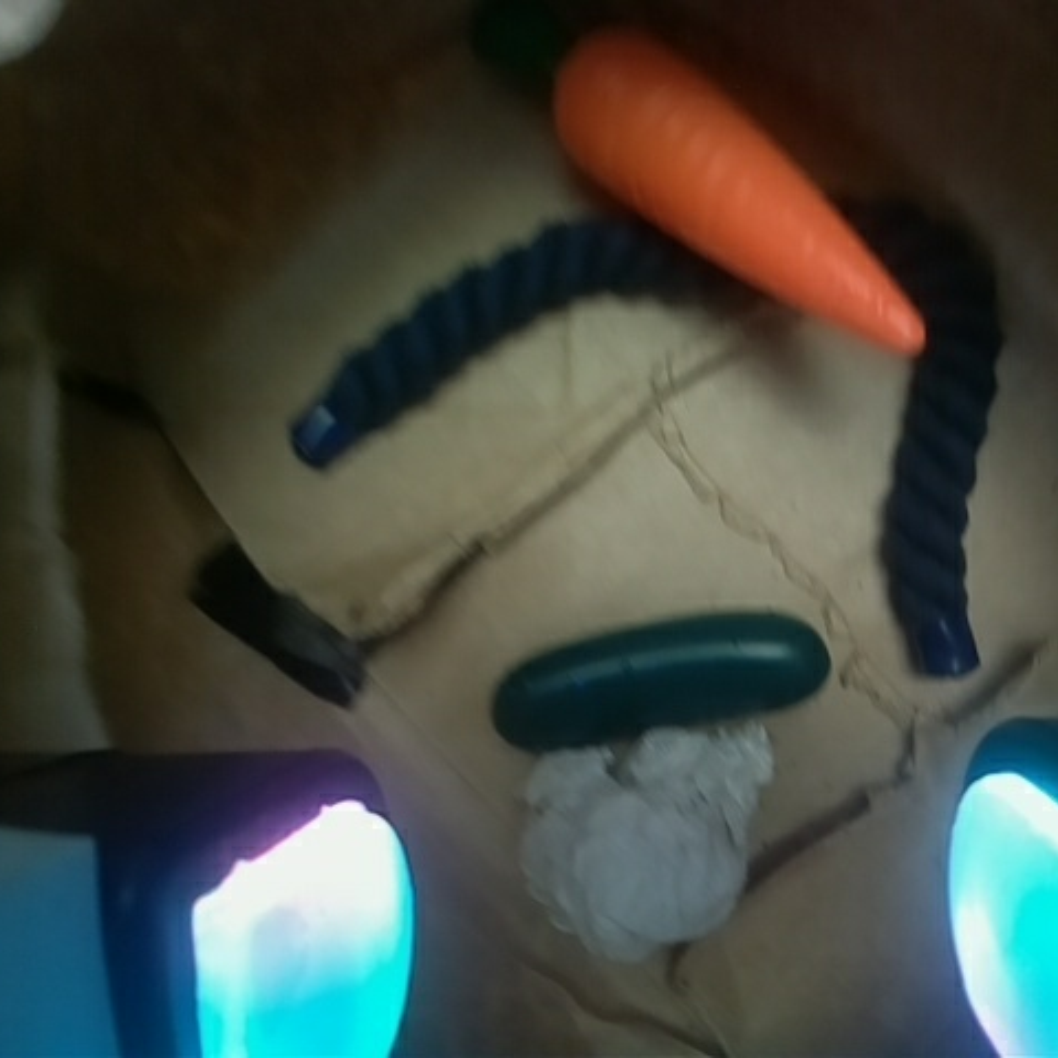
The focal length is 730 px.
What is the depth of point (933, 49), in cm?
13.6
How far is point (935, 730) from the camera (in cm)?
16.8
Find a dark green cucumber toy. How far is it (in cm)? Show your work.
Location: (719, 666)
Endpoints: (494, 707), (825, 647)
Size in pixels = √((825 - 494)² + (707 - 647)²) = 336 px
True size ≈ 7.5 cm
Distance from the camera = focal length · true size / size in pixels = 730 · 7.5 / 336 = 16.3 cm
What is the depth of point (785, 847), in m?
0.173
